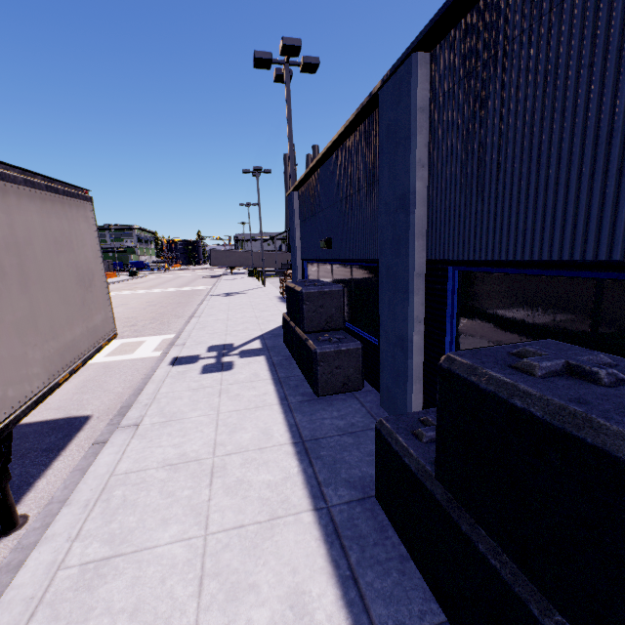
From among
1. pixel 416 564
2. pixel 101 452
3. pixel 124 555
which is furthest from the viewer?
pixel 101 452

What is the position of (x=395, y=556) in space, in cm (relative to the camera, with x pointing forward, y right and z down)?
(277, 73, 216)

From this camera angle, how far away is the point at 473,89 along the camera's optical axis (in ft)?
10.3

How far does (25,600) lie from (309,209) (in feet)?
31.5

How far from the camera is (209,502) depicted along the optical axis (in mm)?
3477

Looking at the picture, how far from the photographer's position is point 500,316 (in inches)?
126

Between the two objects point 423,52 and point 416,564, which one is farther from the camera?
point 423,52

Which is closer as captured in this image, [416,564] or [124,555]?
[416,564]

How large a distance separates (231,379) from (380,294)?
3898mm

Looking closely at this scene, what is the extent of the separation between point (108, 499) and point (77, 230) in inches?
165

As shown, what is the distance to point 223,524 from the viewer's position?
317 cm

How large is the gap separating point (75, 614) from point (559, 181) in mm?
5009

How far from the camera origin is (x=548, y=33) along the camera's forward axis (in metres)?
2.38

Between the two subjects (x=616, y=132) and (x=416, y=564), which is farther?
(x=416, y=564)

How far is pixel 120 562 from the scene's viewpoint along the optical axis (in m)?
2.82

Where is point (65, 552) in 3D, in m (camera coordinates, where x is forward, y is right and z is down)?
(2.93, -2.31, 2.25)

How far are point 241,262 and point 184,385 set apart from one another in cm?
4634

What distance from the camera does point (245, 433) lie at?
4.82 meters

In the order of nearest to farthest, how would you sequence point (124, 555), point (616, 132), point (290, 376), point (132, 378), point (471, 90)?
point (616, 132) → point (124, 555) → point (471, 90) → point (290, 376) → point (132, 378)

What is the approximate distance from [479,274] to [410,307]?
1.03 meters

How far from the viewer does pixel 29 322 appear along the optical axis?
3.83 meters

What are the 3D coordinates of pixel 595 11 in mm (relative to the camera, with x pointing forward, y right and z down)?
(2080, 1882, -2005)

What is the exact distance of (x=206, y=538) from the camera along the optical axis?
3.03 m
